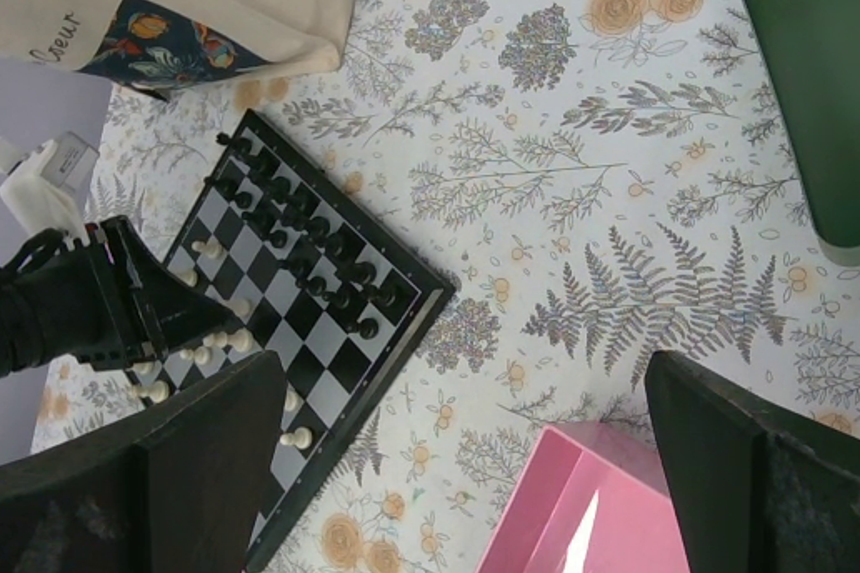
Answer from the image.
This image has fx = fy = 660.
**Question:** Suppose the photo is turned upside down. Does the white pawn at [300, 438] end up nearer the bottom than the tiny black chessmen at [279, 245]?
(A) no
(B) yes
**Answer:** A

**Question:** Should a hand pushing the white pawn at [300, 438] toward the gripper rest on its right side, camera's view?
(A) yes
(B) no
**Answer:** B

